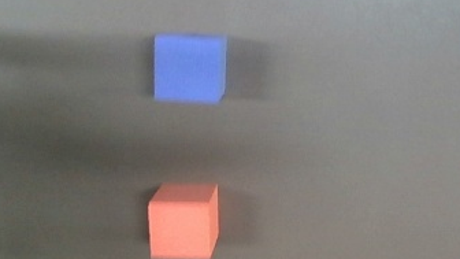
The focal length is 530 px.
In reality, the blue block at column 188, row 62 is 6.7 centimetres wide.
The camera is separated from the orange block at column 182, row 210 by 53.7 centimetres.
